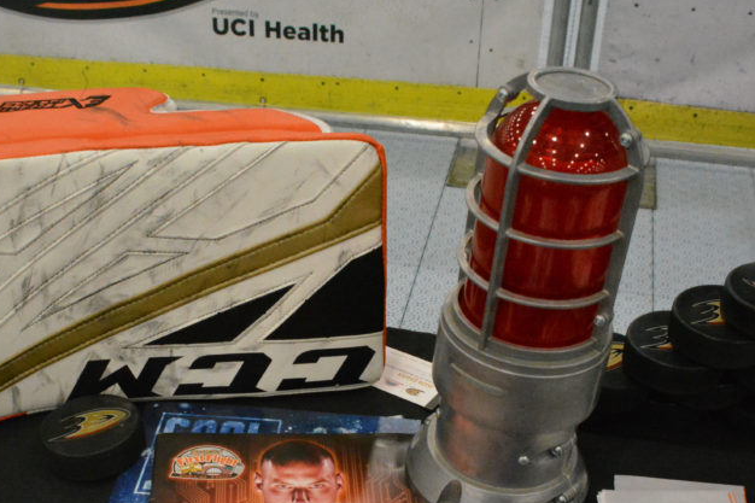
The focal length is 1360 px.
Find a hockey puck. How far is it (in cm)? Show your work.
Position in the image: (92, 437)
Edges: (42, 446), (140, 427)
Size in pixels = sqrt((140 - 42)**2 + (446 - 427)**2) = 100 px
Physical size ~ 7.7 cm
Distance = focal length * physical size / size in pixels = 1360 * 7.7 / 100 = 104.7 cm
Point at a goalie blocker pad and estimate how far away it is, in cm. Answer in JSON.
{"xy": [120, 255], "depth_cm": 104.1}
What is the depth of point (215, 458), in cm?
103.1
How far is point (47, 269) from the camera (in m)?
1.035
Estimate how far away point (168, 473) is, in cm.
101.9
